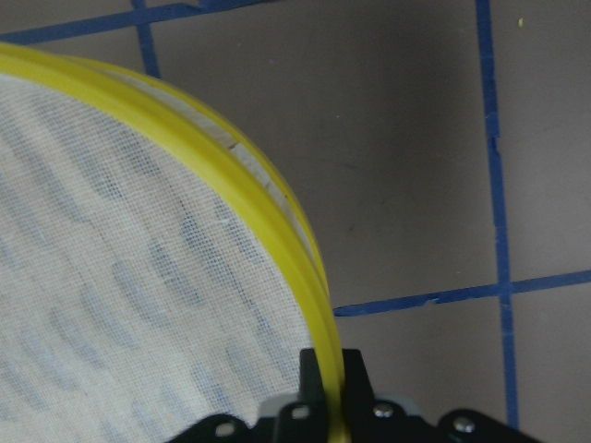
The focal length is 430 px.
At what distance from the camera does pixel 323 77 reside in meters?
0.307

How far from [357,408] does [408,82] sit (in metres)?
0.251

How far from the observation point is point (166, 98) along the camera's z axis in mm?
122

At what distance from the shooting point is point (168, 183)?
5.80 inches

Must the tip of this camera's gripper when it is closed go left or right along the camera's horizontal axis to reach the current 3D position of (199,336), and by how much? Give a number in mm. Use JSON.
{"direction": "left", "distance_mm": 49}

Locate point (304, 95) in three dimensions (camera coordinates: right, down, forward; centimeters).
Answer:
(0.5, -9.1, 31.0)

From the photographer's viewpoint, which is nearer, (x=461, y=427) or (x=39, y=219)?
(x=461, y=427)

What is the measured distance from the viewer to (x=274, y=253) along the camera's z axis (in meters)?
0.117

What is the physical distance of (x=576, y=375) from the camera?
0.354 m

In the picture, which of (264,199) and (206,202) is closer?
(264,199)

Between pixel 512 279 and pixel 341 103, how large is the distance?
191 millimetres

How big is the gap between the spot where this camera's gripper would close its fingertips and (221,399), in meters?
0.045

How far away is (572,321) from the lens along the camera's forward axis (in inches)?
13.58

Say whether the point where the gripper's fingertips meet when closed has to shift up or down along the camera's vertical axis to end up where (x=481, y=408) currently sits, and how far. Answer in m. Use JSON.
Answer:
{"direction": "down", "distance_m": 0.099}

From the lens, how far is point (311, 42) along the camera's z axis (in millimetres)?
303

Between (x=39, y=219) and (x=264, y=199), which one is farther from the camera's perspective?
(x=39, y=219)

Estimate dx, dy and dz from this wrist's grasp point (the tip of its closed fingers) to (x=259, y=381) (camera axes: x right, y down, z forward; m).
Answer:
(-0.026, 0.004, 0.006)

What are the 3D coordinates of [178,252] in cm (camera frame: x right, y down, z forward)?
(-4.3, 1.1, 15.6)

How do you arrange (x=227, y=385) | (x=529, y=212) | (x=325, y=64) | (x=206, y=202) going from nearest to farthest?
1. (x=206, y=202)
2. (x=227, y=385)
3. (x=325, y=64)
4. (x=529, y=212)

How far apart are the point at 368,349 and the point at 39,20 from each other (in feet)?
1.131

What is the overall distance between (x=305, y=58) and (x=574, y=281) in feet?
0.889

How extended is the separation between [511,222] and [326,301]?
25.6cm

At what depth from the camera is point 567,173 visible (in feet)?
1.056

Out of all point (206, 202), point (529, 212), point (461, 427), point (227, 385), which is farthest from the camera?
point (529, 212)

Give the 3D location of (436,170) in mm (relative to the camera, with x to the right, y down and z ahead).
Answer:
(103, -38, 320)

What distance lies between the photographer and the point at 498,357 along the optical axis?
1.149 ft
